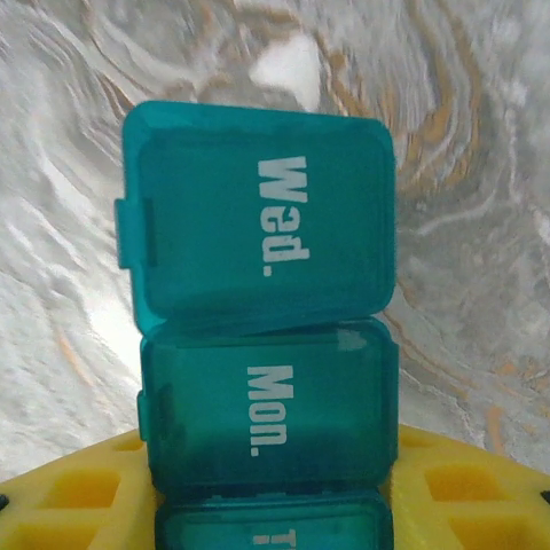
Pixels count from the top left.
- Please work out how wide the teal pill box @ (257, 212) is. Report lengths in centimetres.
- 4.1 centimetres.
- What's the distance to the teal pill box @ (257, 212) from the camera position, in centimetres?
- 6.4 centimetres.
